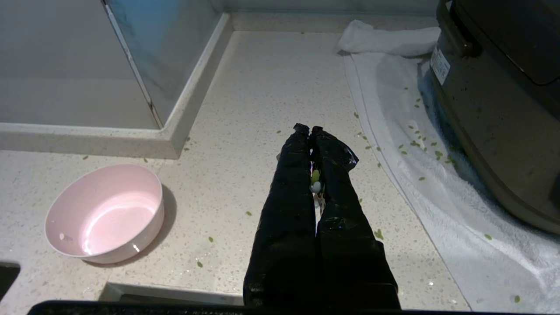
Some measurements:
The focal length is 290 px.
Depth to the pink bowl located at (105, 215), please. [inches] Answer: about 13.6 inches
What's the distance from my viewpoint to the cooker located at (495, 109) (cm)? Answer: about 29.8 centimetres
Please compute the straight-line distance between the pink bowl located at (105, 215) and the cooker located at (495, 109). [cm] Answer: about 46.1 centimetres
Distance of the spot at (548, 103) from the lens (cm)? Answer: about 23.6 centimetres
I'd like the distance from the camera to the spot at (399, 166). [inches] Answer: about 15.4 inches
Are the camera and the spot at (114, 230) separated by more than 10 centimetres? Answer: yep
